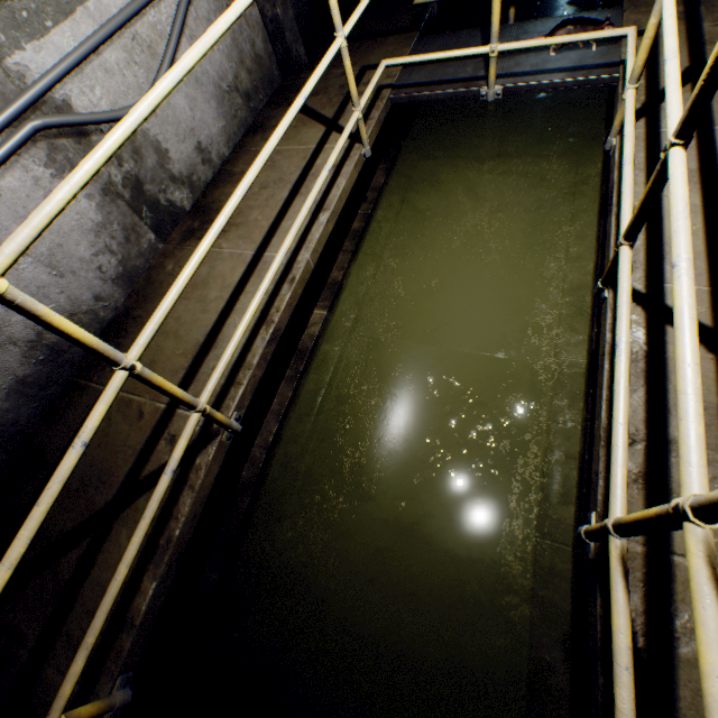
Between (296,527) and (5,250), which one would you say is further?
(296,527)

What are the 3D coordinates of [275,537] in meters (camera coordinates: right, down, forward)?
(-0.59, 1.27, 2.54)

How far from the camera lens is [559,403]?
8.10 ft

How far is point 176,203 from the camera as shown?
3049 millimetres

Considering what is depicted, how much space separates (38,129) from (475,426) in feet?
10.8

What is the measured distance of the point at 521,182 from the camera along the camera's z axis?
12.2 ft

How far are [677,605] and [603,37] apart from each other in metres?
3.36

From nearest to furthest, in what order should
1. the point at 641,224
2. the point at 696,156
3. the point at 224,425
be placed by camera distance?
the point at 641,224, the point at 224,425, the point at 696,156

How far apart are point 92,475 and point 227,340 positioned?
42.3 inches

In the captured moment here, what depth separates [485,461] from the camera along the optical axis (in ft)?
8.28

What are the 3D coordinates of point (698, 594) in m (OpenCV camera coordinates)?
(0.66, 0.46, 0.70)

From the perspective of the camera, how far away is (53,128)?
212cm

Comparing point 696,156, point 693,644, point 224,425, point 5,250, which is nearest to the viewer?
point 5,250

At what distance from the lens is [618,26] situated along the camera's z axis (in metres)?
2.96

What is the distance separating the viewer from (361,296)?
336 cm

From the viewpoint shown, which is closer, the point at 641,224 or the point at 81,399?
the point at 641,224

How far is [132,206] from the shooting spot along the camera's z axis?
271 centimetres

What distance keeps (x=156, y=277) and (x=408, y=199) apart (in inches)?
107

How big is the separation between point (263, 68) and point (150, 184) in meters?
1.95

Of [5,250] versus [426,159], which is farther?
[426,159]

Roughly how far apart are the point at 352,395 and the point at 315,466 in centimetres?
64

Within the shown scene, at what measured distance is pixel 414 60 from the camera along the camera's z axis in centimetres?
295

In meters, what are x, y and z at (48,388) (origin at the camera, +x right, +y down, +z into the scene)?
(-2.08, 0.20, 2.40)
